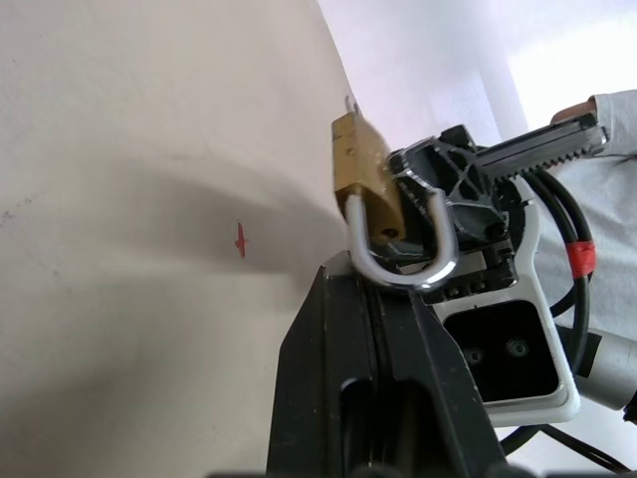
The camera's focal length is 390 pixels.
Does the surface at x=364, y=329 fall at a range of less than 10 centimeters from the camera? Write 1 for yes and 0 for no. 1
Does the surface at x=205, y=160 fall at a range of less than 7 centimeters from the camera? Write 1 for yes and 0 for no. 0
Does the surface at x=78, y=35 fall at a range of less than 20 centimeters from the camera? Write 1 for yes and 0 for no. 1
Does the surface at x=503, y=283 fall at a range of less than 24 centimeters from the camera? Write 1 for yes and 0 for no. 1
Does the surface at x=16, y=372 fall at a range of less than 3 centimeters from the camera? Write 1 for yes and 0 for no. 0
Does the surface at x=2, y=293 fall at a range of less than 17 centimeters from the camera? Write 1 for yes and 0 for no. 1
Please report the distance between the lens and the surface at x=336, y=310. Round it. 7 centimeters
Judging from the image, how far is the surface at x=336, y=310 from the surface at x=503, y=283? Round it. 11 centimeters
